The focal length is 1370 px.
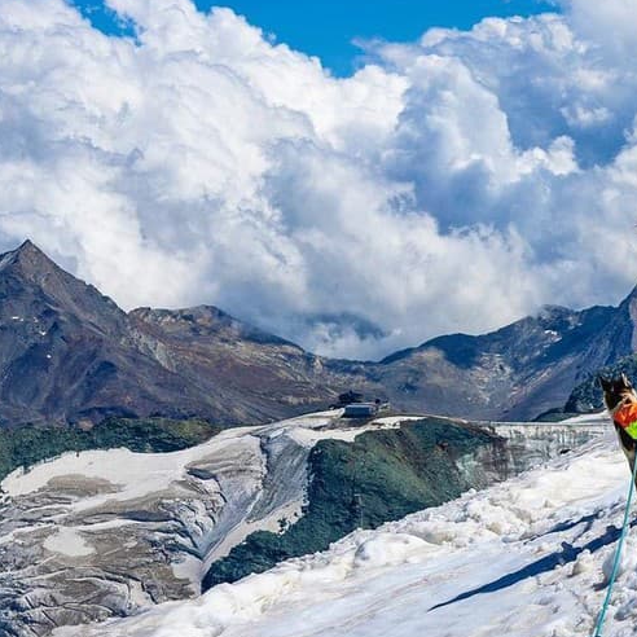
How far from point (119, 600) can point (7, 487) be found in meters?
9.22

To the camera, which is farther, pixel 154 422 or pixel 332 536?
pixel 154 422

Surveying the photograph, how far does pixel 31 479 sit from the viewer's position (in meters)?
60.7

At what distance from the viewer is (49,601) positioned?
54.3m

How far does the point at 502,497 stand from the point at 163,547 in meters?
41.4

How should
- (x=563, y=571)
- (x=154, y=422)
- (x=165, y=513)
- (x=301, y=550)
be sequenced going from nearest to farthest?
1. (x=563, y=571)
2. (x=301, y=550)
3. (x=165, y=513)
4. (x=154, y=422)

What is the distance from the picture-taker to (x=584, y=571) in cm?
957

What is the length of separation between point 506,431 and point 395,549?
176 ft

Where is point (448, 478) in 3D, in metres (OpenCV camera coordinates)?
(5.82, 7.14, 61.59)

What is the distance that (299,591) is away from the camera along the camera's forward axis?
14.2 metres

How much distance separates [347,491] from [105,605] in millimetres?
10722

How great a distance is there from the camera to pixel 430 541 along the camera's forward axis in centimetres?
1493

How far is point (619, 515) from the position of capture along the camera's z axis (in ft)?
36.8

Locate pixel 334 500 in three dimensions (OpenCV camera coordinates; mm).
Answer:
(624, 6832, 52098)

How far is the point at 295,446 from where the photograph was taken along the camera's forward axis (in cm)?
6004

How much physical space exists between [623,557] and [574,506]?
16.4ft

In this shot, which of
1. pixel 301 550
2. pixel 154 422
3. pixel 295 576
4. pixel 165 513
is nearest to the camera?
pixel 295 576

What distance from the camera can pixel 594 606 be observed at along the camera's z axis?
8.50 meters

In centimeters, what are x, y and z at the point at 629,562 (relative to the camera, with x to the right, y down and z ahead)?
(203, 159, 894)

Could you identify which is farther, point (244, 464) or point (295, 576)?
point (244, 464)

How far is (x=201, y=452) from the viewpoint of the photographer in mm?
62824

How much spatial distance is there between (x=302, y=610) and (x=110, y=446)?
53.0 m
